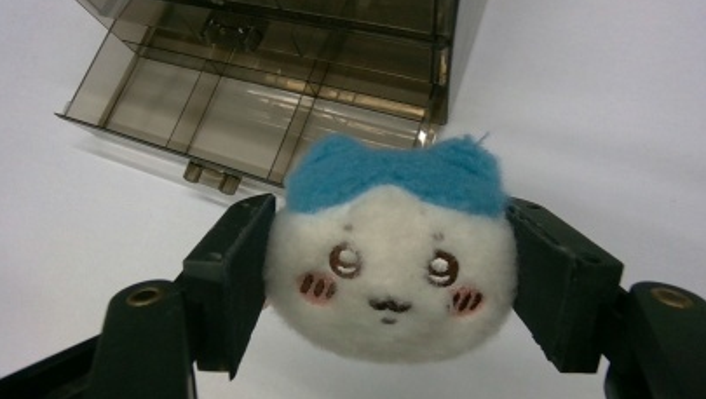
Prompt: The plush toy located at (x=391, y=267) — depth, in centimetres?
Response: Approximately 6.7 cm.

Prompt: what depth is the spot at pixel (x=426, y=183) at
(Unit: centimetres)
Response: 6.8 cm or so.

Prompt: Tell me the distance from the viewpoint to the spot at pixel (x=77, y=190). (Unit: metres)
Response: The spot at pixel (x=77, y=190) sits about 0.252 m away.

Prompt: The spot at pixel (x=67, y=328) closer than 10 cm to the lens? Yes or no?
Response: No

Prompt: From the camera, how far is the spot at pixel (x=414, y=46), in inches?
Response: Around 6.4 in.

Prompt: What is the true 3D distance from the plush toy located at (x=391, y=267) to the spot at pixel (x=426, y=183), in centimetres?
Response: Estimated: 1.6 cm.

